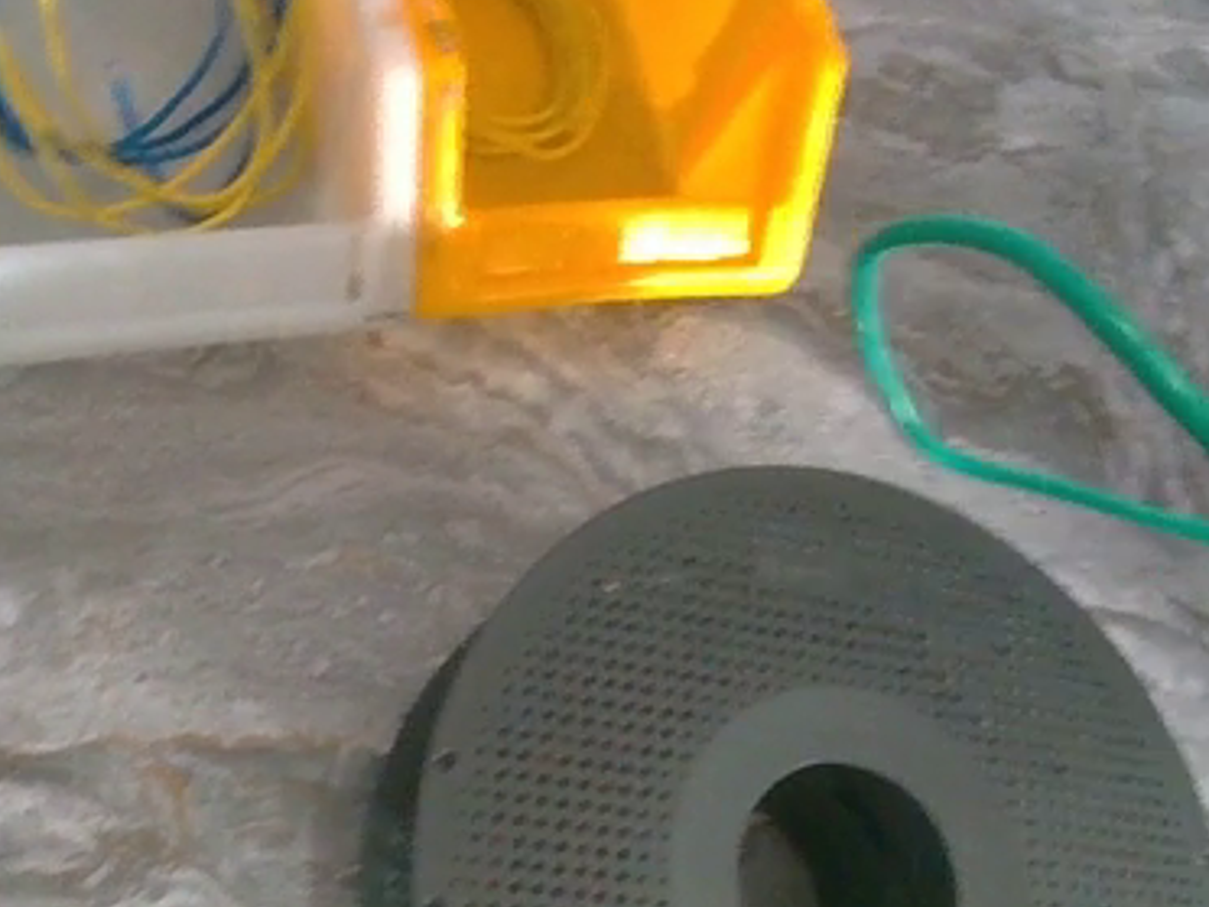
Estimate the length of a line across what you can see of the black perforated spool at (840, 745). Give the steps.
Actual span ≈ 19.3 cm
Edges: (403, 729), (1182, 759)
Span in the image = √((1182 - 403)² + (759 - 729)²) = 780 px
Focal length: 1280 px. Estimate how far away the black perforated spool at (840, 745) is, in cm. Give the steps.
Distance = focal length × actual span / span in the image = 1280 × 19.3 / 780 = 31.7 cm
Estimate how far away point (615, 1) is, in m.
0.435
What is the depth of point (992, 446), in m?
0.416
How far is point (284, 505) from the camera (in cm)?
35.0
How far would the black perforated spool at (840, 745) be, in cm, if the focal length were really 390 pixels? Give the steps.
Distance = focal length × actual span / span in the image = 390 × 19.3 / 780 = 9.7 cm
